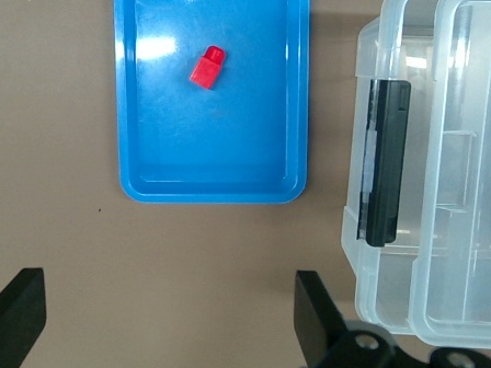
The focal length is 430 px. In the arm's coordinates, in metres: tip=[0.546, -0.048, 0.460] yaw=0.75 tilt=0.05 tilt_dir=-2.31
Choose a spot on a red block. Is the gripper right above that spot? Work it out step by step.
Red block: pixel (208, 67)
Going straight down, the gripper lands at: (206, 148)
Error right in the image ~ 0.007 m
Error up in the image ~ 0.116 m
Image right, in the arm's axes = (cos(yaw), sin(yaw)) = (cos(0.75), sin(0.75)) = (0.732, 0.682)
Image up, in the arm's axes = (-sin(yaw), cos(yaw)) = (-0.682, 0.732)
Move = error right * image right + error up * image up = 0.007 * (0.732, 0.682) + 0.116 * (-0.682, 0.732) = (-0.074, 0.090) m
Goal = tip + move = (0.546, -0.048) + (-0.074, 0.090) = (0.472, 0.042) m
Distance to move = sqrt((-0.074)**2 + 0.090**2) = 0.117 m
Lined up (within 0.02 m)? 0.117 >= 0.02, so no
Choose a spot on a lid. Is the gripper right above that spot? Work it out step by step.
Lid: pixel (471, 127)
Going straight down, the gripper lands at: (206, 148)
Error right in the image ~ 0.291 m
Error up in the image ~ 0.039 m
Image right, in the arm's axes = (cos(yaw), sin(yaw)) = (cos(0.75), sin(0.75)) = (0.732, 0.682)
Image up, in the arm's axes = (-sin(yaw), cos(yaw)) = (-0.682, 0.732)
Move = error right * image right + error up * image up = 0.291 * (0.732, 0.682) + 0.039 * (-0.682, 0.732) = (0.186, 0.227) m
Goal = tip + move = (0.546, -0.048) + (0.186, 0.227) = (0.732, 0.179) m
Distance to move = sqrt(0.186**2 + 0.227**2) = 0.293 m
Lined up (within 0.02 m)? 0.293 >= 0.02, so no
